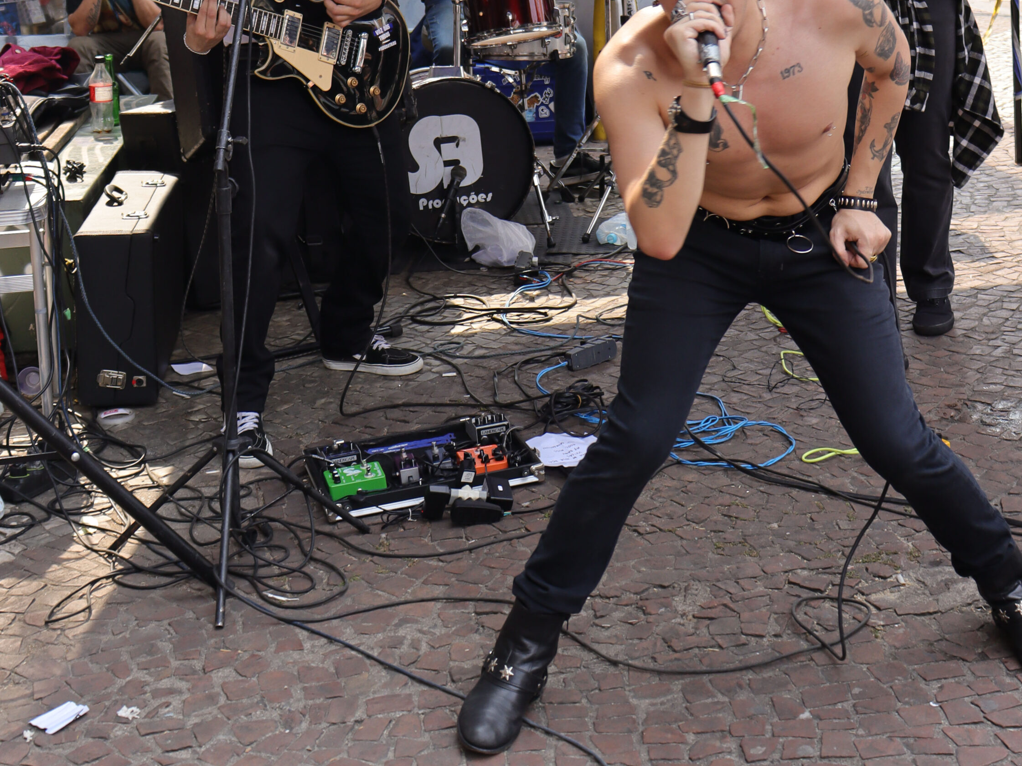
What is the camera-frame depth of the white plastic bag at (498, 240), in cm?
627.3
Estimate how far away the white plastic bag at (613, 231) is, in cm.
641.0
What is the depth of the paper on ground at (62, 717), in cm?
292.8
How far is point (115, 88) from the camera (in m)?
6.32
